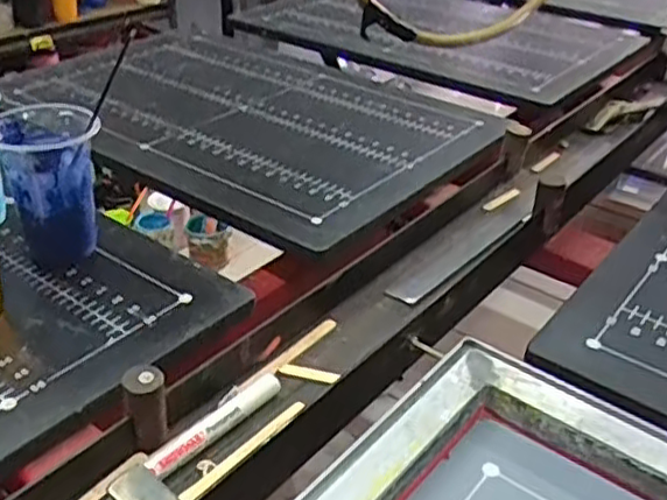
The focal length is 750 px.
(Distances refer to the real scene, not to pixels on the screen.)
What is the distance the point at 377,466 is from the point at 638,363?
0.25 m

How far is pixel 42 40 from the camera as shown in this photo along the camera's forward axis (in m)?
2.24

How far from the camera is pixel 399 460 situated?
44.0 cm

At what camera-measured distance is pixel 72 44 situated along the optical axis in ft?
7.63

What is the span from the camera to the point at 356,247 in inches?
27.95

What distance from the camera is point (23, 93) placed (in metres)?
1.02

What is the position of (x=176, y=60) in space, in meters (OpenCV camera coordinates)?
(-0.235, -0.284, 1.130)

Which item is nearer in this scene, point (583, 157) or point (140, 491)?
point (140, 491)

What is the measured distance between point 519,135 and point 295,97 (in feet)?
1.19

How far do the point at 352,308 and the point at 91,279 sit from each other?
0.727 feet

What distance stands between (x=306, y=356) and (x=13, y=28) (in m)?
2.00

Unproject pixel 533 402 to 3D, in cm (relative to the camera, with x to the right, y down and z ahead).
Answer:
(12.9, 9.8, 48.7)

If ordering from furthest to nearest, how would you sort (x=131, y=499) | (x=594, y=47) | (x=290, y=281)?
(x=594, y=47) → (x=290, y=281) → (x=131, y=499)

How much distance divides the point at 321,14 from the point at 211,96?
0.46 m

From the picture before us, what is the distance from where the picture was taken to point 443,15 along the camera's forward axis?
147.7cm

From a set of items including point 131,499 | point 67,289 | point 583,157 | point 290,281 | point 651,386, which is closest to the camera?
point 131,499

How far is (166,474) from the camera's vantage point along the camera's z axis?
44.9 cm

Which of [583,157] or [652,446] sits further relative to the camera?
[583,157]

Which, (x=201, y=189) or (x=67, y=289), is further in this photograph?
(x=201, y=189)

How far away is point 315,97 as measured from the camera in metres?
1.03

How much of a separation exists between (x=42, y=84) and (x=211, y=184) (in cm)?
40.4

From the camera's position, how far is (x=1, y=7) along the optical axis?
7.033ft

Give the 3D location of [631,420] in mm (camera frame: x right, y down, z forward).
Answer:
(191, 109, 486)
